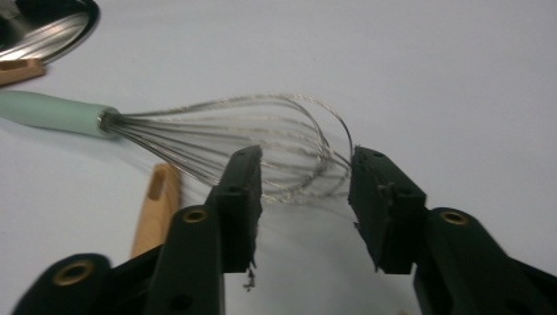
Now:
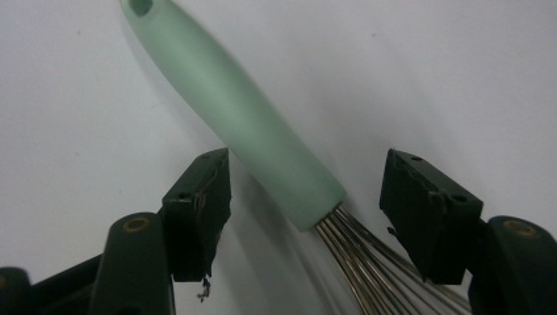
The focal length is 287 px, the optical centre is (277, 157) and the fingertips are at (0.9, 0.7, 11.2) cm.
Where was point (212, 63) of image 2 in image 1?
[39, 101]
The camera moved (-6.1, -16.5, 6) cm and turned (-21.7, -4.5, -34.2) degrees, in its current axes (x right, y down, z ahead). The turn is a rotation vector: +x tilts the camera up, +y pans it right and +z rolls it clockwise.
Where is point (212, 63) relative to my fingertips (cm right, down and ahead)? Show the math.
In image 1: (39, 101)
Lens distortion: small
With the camera's turn undone = (39, 101) rotated by (21.7, 4.5, 34.2) degrees = (138, -169)
Parallax in y = -169 - 63 = -232 px
Pixels from centre = -169 - 157 = -326 px
Depth = (focal length * move down - pixels from centre * move ahead) / parallax = (287 * (-16.5) - (-326) * 6) / (-232) = (-4735.5 - (-1956)) / (-232) = -2779.5 / (-232) = 12.0 cm
Right of the camera = (x - centre x) * depth / focal length = (212 - 277) * 12.0 / 287 = -2.7 cm
Down from the camera = (y - centre y) * depth / focal length = (63 - 157) * 12.0 / 287 = -3.9 cm
Offset = (right, down, depth) - fingertips = (-2.7, -3.9, 12.0) - (0.9, 0.7, 11.2) = (-3.6, -4.6, 0.8) cm
If I closed now, would that point be between the fingertips? no
